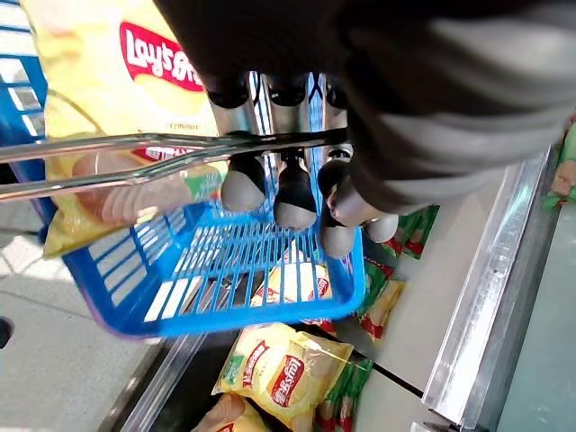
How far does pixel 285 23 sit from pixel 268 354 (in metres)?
0.64

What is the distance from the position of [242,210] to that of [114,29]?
190 millimetres

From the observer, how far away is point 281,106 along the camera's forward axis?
10.9 cm

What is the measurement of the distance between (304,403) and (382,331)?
221mm

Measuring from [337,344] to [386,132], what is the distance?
60.8 cm

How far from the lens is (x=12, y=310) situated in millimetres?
648

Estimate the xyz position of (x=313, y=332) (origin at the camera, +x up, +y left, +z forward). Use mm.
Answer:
(-243, -47, 680)

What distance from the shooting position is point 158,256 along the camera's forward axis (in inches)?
13.60

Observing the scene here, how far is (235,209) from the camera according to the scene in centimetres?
11.6

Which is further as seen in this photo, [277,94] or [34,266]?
[34,266]

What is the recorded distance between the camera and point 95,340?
744 millimetres

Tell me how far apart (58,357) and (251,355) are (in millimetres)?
496

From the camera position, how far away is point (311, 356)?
0.60 metres

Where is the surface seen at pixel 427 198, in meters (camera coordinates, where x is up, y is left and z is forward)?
(0.009, -0.034, 0.073)

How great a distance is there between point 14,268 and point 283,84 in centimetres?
86.4

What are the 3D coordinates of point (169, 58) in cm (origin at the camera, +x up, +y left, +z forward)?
(14.1, 10.1, 23.0)

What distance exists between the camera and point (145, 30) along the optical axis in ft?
0.69

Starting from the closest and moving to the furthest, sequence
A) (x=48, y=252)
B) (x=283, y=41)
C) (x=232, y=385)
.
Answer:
1. (x=283, y=41)
2. (x=48, y=252)
3. (x=232, y=385)

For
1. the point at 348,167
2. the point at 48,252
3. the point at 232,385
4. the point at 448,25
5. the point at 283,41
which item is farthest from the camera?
the point at 232,385

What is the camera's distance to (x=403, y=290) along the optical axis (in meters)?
0.63

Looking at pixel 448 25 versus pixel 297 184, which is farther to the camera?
pixel 297 184

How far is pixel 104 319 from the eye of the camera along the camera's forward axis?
25.2cm

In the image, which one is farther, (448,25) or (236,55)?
(236,55)
